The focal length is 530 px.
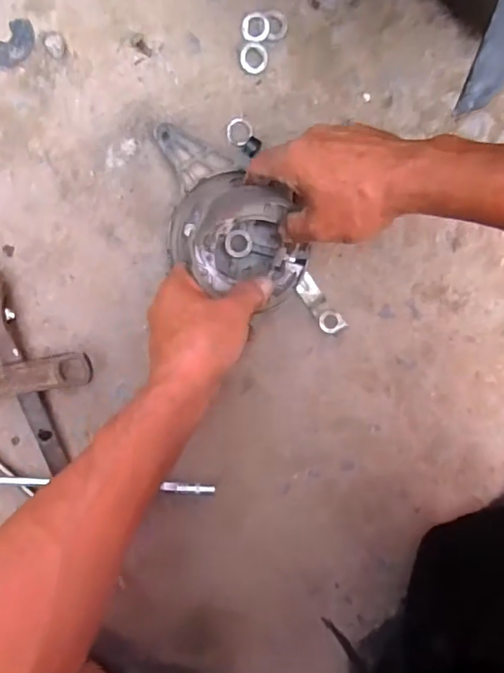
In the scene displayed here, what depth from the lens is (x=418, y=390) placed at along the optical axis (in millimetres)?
535

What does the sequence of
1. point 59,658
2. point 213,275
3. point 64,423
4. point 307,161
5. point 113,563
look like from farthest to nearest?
1. point 64,423
2. point 213,275
3. point 307,161
4. point 113,563
5. point 59,658

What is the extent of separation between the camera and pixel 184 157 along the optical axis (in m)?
0.47

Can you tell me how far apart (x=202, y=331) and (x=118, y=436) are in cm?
9.6

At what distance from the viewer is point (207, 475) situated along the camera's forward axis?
0.52m

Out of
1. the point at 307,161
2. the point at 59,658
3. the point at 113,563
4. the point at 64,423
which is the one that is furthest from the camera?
the point at 64,423

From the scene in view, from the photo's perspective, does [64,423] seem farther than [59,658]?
Yes

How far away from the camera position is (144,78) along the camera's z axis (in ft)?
1.57

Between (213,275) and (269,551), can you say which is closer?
(213,275)

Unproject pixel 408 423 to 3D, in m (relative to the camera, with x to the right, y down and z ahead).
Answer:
(0.159, 0.089, 0.539)

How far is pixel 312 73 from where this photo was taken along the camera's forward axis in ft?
1.60

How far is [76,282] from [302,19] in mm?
317

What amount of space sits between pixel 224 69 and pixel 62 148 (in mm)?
164

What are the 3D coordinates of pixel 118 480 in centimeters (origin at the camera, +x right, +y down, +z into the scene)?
(-8.3, 8.9, 32.9)

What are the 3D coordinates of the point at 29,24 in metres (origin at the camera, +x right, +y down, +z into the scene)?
(-0.195, -0.273, 0.466)

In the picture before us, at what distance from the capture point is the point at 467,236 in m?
0.51

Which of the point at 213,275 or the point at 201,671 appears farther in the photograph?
the point at 201,671

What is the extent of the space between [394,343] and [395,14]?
0.30 m

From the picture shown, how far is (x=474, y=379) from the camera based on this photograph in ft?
1.75

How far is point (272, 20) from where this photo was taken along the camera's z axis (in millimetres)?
474

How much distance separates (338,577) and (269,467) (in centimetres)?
14.0

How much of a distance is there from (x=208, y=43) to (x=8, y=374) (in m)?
0.35

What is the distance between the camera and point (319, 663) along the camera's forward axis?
56.2 centimetres
